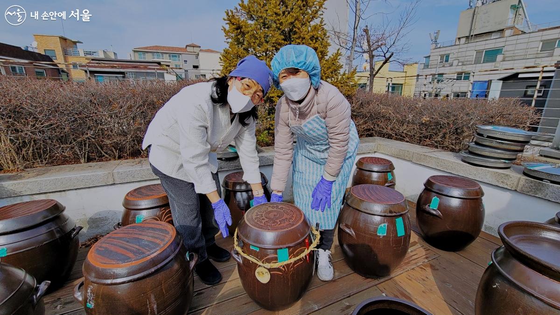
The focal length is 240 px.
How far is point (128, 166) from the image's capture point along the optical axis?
2832 mm

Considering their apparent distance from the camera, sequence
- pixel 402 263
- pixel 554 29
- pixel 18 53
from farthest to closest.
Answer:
pixel 18 53 > pixel 554 29 > pixel 402 263

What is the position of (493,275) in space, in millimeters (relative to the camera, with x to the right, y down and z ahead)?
(1234, 684, 1364)

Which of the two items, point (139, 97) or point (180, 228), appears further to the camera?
point (139, 97)

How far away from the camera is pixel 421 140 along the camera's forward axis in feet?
14.8

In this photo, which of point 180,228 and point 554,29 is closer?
point 180,228

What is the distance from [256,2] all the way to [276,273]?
398 cm

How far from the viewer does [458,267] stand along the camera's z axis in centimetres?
237

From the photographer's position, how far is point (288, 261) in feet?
5.09

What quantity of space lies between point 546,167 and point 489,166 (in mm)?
475

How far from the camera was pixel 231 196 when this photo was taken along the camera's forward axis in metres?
2.62

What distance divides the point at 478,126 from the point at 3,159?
233 inches

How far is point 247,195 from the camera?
2602 mm

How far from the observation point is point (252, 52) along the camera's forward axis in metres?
3.97

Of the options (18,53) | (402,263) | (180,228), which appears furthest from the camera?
(18,53)

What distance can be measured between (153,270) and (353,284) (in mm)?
1674

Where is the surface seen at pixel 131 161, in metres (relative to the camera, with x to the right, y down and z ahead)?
(-1.95, 0.05, 3.10)

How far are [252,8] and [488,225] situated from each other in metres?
4.60

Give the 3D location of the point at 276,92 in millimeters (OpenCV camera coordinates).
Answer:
(-60, -1117, 4059)

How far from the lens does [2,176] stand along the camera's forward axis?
2490 mm

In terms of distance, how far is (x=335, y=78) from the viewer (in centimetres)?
447

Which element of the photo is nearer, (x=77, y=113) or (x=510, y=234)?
(x=510, y=234)

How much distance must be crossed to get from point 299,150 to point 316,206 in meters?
0.56
